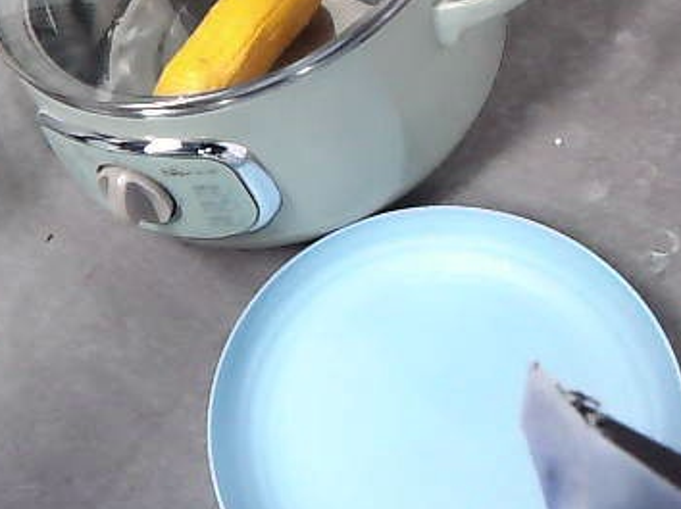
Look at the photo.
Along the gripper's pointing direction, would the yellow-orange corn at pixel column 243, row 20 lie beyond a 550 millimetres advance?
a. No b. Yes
a. No
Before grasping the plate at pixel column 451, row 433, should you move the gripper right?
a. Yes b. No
a. Yes
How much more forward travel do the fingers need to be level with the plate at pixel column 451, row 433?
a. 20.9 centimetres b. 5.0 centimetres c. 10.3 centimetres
a. 20.9 centimetres
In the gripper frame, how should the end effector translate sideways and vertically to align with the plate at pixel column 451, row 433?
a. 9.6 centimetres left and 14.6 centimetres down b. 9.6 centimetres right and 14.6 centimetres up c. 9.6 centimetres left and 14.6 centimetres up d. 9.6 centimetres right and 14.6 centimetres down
d. 9.6 centimetres right and 14.6 centimetres down
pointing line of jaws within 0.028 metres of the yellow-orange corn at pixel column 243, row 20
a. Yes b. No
a. Yes
